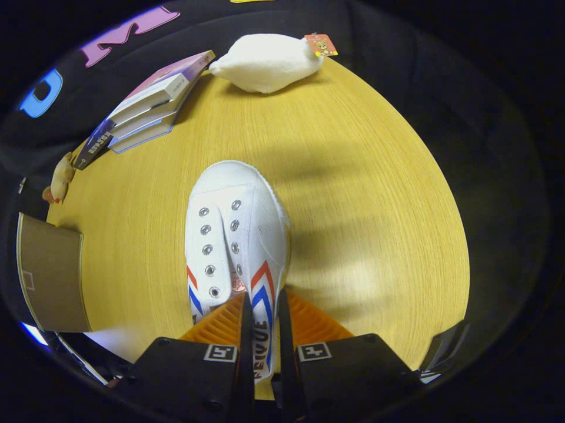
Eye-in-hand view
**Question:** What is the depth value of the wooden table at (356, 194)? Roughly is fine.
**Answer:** approx. 18 cm

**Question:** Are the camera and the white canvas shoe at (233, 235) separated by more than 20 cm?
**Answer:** no

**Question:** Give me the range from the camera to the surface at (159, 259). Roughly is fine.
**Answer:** approx. 18 cm

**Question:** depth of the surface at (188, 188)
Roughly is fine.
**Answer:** approx. 22 cm

